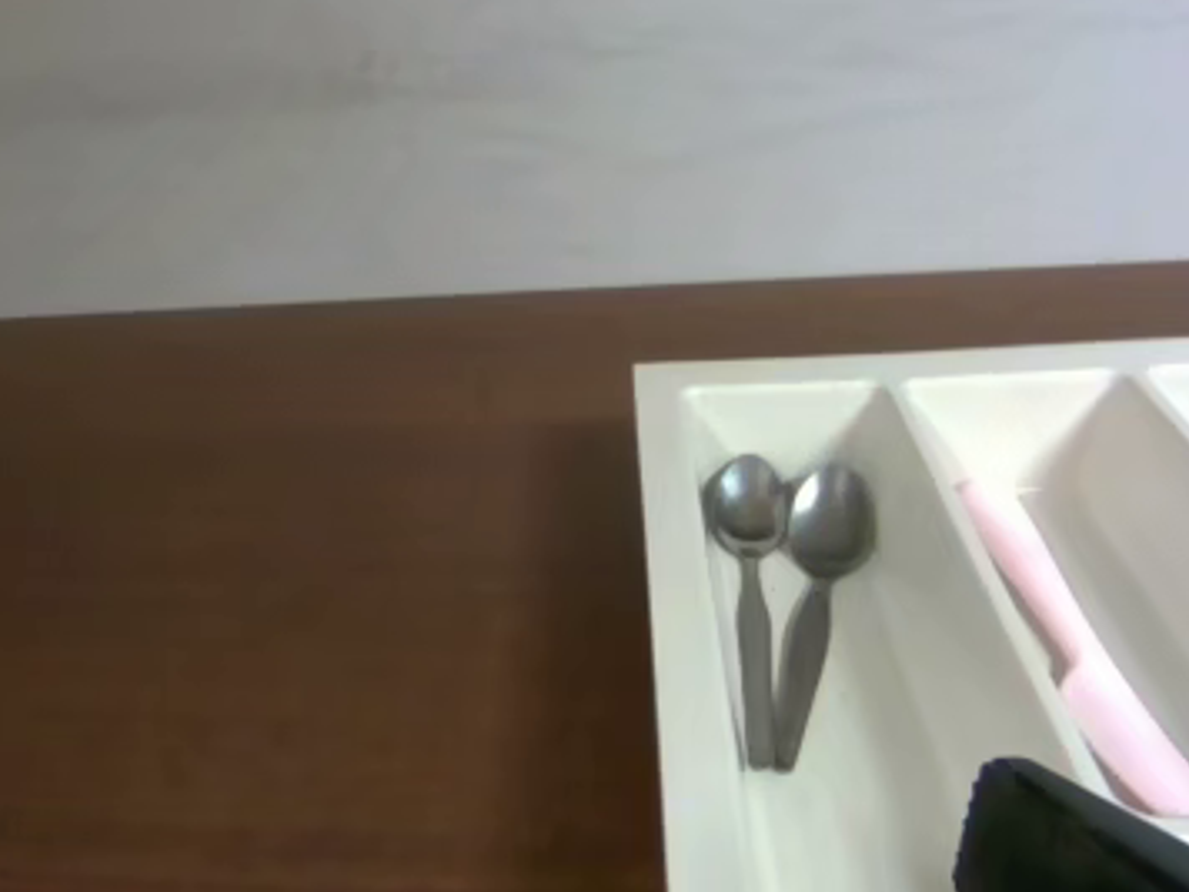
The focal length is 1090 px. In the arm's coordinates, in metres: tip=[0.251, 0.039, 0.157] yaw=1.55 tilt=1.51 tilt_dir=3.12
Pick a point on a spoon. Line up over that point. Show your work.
Spoon: pixel (746, 492)
Going straight down, the gripper lands: below the picture
Offset right in the picture ≈ 0.090 m
Offset up in the picture ≈ 0.268 m
Picture right, in the arm's axes = (cos(yaw), sin(yaw)) = (cos(1.55), sin(1.55)) = (0.021, 1.000)
Picture up, in the arm's axes = (-sin(yaw), cos(yaw)) = (-1.000, 0.021)
Move = offset right * picture right + offset up * picture up = 0.090 * (0.021, 1.000) + 0.268 * (-1.000, 0.021) = (-0.266, 0.096) m
Goal = tip + move = (0.251, 0.039) + (-0.266, 0.096) = (-0.015, 0.135) m
Distance to move = sqrt((-0.266)^2 + 0.096^2) = 0.283 m
Lined up before the move (within 0.02 m)? 0.283 >= 0.02, so no
